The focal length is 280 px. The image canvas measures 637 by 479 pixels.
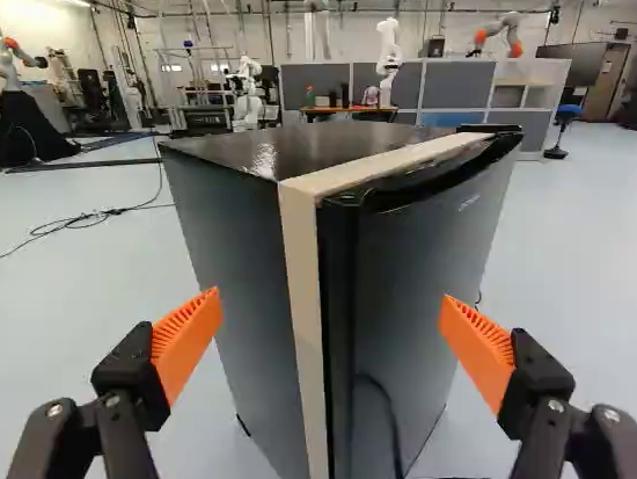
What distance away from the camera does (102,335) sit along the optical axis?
1188 mm

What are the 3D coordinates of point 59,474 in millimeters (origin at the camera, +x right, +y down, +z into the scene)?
(-84, 76, 91)

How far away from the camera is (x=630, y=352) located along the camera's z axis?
970mm

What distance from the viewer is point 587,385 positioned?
2.850ft

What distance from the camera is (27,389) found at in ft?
3.203

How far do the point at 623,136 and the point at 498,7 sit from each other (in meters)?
4.357

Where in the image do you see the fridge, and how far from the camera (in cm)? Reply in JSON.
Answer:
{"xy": [388, 283], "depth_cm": 26.9}

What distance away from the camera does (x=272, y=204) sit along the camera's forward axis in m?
0.266

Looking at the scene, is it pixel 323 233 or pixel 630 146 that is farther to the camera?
pixel 630 146

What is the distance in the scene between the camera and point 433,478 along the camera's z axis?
685 millimetres

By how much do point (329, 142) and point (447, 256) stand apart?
0.243 m

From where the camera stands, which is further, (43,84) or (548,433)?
(43,84)

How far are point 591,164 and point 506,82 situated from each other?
1.605 meters

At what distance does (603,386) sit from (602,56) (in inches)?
373.70

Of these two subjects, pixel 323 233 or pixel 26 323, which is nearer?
pixel 323 233

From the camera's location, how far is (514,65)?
3.124 m

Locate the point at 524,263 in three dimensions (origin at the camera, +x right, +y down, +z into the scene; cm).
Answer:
(118.8, 14.2, 151.8)

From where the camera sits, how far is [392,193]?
0.242m
